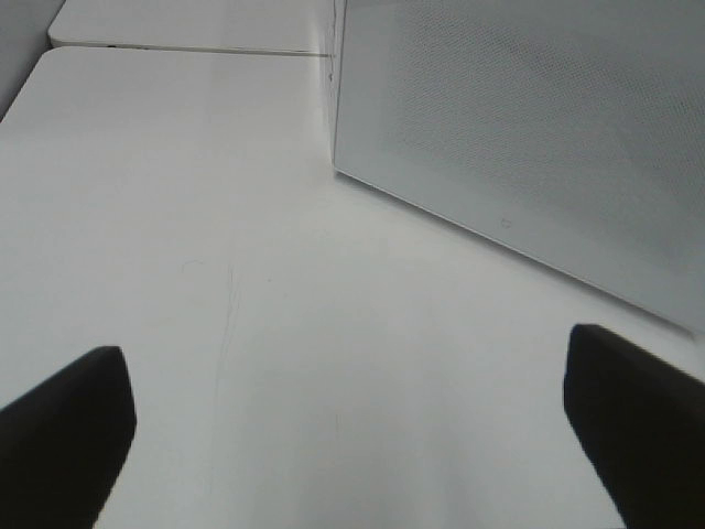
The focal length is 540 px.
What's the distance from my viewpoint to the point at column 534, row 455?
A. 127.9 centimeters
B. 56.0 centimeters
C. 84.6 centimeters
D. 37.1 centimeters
D
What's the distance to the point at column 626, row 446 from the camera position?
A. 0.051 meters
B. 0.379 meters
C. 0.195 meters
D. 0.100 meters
D
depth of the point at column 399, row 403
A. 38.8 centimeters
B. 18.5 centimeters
A
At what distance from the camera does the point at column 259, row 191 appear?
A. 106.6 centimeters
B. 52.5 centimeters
B
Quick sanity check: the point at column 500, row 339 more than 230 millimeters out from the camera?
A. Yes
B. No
A
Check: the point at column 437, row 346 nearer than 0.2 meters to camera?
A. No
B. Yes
A
